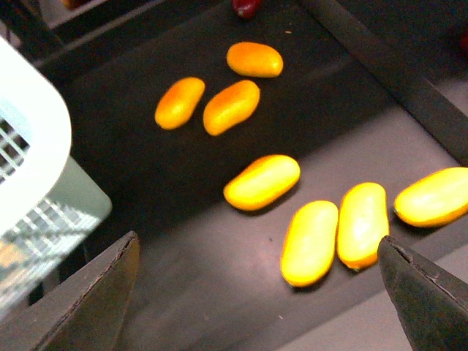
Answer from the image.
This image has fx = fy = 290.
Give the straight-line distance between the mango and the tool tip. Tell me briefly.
Around 29.3 centimeters, I'd say.
